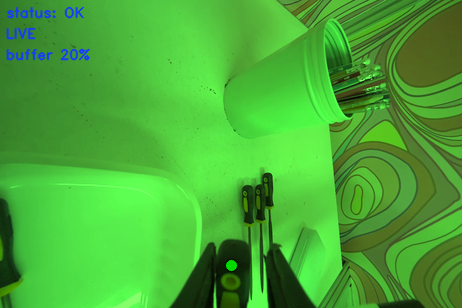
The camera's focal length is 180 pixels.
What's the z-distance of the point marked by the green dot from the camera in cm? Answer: 7.3 cm.
